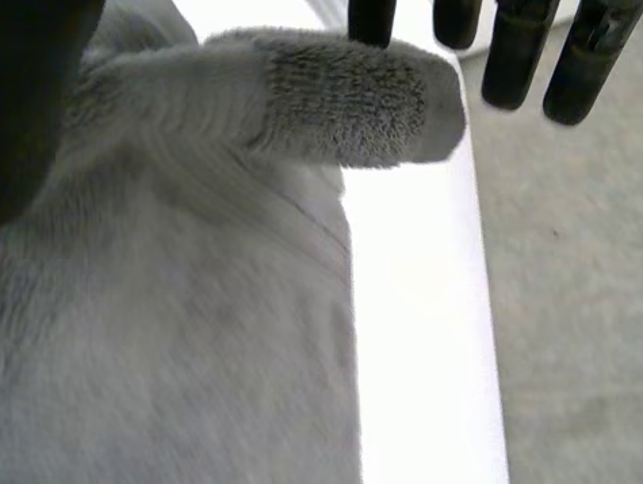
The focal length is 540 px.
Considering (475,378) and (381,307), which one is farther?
(475,378)

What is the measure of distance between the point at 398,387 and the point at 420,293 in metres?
0.109

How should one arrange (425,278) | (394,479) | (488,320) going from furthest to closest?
(488,320) → (425,278) → (394,479)

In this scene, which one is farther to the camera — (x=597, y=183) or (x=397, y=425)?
(x=597, y=183)

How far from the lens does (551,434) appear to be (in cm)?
62.0

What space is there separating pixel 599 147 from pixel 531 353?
307mm

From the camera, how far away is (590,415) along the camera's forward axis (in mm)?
605

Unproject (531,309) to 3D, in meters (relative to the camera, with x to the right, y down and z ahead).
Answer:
(0.277, 0.089, 0.689)

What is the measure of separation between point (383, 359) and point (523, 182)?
479 millimetres

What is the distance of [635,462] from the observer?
56.4 centimetres

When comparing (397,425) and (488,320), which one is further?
(488,320)

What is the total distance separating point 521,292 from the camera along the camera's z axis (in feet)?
2.310

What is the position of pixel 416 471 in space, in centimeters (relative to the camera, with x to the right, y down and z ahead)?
(7.2, 17.3, 40.2)

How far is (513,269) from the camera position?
72.1cm

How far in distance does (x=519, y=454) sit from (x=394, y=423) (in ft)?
1.076

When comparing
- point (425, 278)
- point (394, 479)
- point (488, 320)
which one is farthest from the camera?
point (488, 320)

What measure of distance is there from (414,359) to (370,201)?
0.455 feet

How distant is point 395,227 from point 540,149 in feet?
1.344

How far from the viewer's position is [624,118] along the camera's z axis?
2.358 feet

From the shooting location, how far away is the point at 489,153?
32.04 inches

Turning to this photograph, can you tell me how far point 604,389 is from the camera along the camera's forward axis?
0.607m

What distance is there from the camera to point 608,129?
725mm

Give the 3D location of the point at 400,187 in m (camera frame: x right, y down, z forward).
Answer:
(0.076, -0.052, 0.511)
